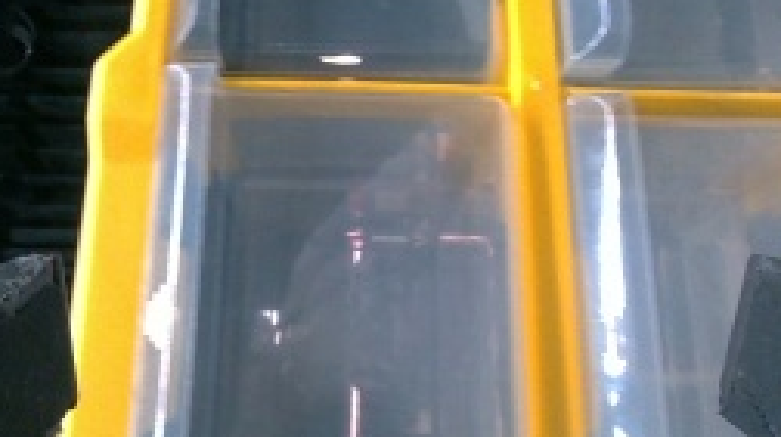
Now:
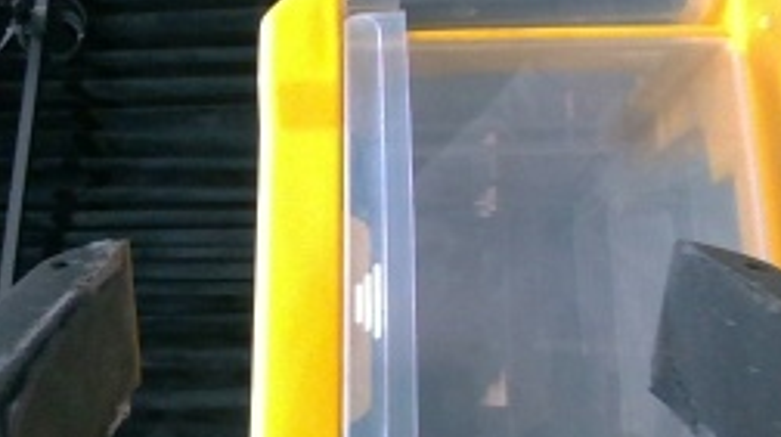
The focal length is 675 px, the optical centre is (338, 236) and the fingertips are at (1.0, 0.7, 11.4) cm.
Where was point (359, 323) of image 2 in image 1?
[154, 339]
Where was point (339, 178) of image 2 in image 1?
[147, 207]
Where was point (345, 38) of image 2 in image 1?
[165, 83]
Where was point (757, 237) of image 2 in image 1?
[518, 279]
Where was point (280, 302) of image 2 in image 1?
[88, 318]
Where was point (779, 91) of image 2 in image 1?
[545, 148]
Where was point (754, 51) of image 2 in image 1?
[526, 110]
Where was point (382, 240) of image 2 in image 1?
[173, 262]
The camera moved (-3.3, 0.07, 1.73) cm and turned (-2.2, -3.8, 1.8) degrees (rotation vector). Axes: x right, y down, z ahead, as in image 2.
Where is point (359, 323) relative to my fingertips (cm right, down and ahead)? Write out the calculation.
Match in image 1: (154, 339)
Lens distortion: small
Without the rotation = (154, 339) rotated by (2.2, 3.8, -1.8) degrees = (205, 316)
Disparity in x = 205 - 359 = -154 px
Pixels from centre = 205 - 338 = -133 px
Depth = (focal length * move right - pixels from centre * move ahead) / disparity = (675 * (-3.3) - (-133) * 1.73) / (-154) = (-2227.5 - (-230.09)) / (-154) = -1997.41 / (-154) = 13.0 cm
Right of the camera = (x - centre x) * depth / focal length = (359 - 338) * 13.0 / 675 = 0.4 cm
Down from the camera = (y - centre y) * depth / focal length = (323 - 236) * 13.0 / 675 = 1.7 cm
Offset = (right, down, depth) - fingertips = (0.4, 1.7, 13.0) - (1.0, 0.7, 11.4) = (-0.6, 1.0, 1.6) cm
Is that point where the fingertips would close? maybe
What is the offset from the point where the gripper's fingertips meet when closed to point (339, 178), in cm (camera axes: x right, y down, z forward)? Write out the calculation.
Match in image 1: (147, 207)
Lens distortion: small
Without the rotation = (147, 207) rotated by (2.2, 3.8, -1.8) degrees = (193, 187)
Disparity in x = 193 - 339 = -146 px
Pixels from centre = 193 - 338 = -145 px
Depth = (focal length * move right - pixels from centre * move ahead) / disparity = (675 * (-3.3) - (-145) * 1.73) / (-146) = (-2227.5 - (-250.85)) / (-146) = -1976.65 / (-146) = 13.5 cm
Right of the camera = (x - centre x) * depth / focal length = (339 - 338) * 13.5 / 675 = 0.0 cm
Down from the camera = (y - centre y) * depth / focal length = (178 - 236) * 13.5 / 675 = -1.2 cm
Offset = (right, down, depth) - fingertips = (0.0, -1.2, 13.5) - (1.0, 0.7, 11.4) = (-1.0, -1.9, 2.1) cm
Is that point where the fingertips would close? no
